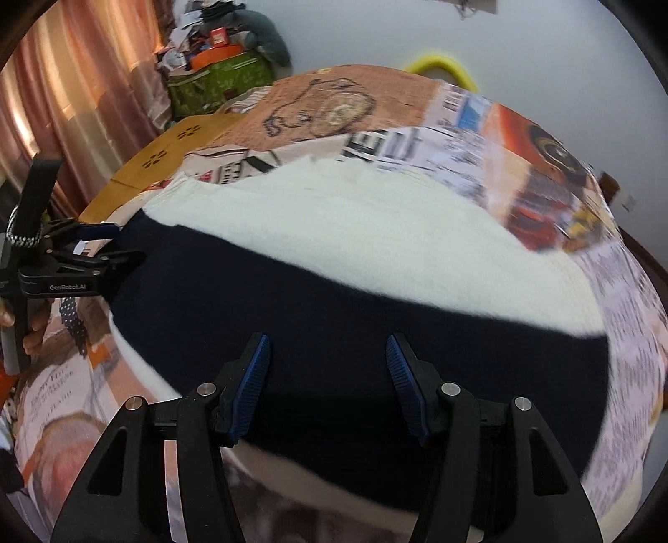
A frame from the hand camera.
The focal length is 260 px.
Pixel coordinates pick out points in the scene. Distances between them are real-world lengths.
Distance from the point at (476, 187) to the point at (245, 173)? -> Somewhere around 288 mm.
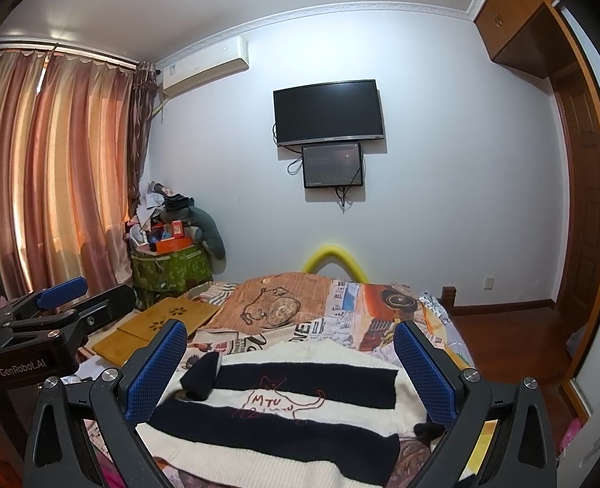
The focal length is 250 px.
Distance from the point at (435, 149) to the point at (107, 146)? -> Somewhere around 2538 mm.
